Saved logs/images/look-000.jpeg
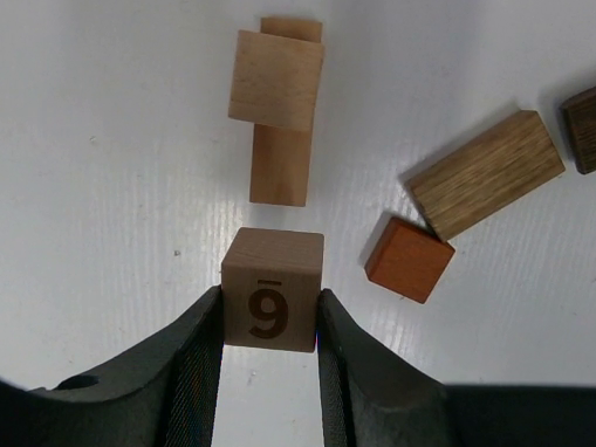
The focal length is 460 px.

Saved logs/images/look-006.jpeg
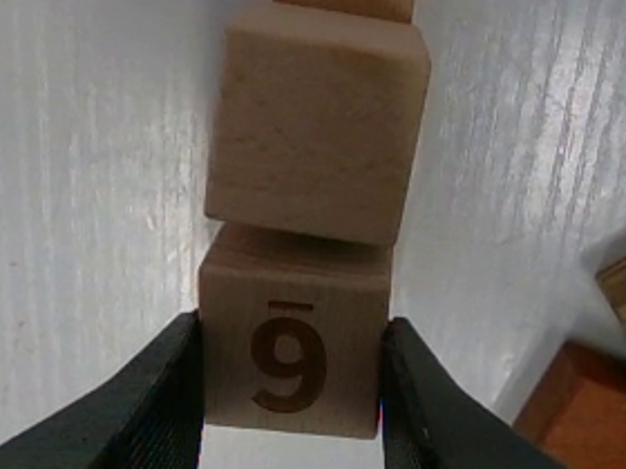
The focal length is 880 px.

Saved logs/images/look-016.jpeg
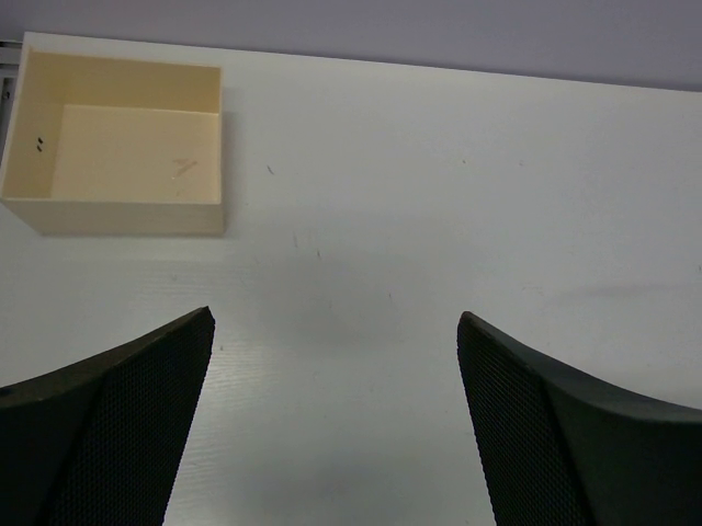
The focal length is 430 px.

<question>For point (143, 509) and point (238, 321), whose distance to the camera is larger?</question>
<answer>Point (238, 321)</answer>
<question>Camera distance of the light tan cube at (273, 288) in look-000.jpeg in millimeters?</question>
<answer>134 mm</answer>
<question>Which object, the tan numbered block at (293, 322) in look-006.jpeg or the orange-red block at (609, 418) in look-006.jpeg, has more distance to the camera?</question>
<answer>The orange-red block</answer>
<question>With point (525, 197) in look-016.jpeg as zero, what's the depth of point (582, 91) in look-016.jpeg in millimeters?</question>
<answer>85 mm</answer>
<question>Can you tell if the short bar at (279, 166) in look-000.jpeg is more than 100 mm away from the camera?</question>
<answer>Yes</answer>
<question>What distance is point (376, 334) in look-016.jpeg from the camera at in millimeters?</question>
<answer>435 mm</answer>
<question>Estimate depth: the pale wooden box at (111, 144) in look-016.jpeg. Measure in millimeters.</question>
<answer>435 mm</answer>
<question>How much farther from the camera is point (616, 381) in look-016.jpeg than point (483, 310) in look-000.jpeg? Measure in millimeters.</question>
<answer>253 mm</answer>
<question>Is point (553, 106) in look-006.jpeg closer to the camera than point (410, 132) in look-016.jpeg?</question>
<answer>Yes</answer>
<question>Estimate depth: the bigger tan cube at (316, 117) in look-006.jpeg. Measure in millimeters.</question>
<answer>125 mm</answer>
